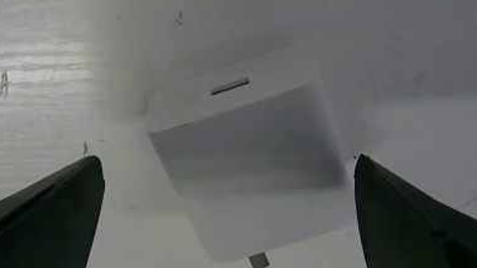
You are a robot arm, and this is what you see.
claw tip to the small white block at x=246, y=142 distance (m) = 0.014
